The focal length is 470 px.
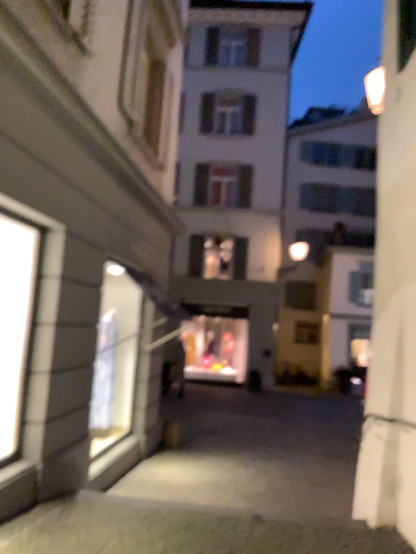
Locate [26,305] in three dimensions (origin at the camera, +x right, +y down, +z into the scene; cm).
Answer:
(-157, 30, 406)

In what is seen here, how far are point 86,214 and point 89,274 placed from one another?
58cm

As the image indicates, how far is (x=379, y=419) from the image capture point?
4168 mm

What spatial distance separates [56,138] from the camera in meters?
3.66

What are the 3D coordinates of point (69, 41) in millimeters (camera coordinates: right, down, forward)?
(-1150, -1920, 3922)

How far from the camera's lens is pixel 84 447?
4367 millimetres

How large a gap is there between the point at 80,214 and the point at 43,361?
4.36 ft

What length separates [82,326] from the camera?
14.4ft

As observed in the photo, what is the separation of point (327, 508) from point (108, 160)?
382 centimetres

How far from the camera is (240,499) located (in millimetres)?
4055

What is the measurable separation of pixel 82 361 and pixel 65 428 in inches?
23.7

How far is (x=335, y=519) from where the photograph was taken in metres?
3.83

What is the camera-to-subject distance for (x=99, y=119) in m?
4.60

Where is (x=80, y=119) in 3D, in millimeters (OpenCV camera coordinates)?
(-1062, -1272, 3930)

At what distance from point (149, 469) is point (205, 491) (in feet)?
2.76

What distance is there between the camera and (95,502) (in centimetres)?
378

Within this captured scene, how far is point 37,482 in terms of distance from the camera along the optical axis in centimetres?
379

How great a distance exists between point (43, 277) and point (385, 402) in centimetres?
319
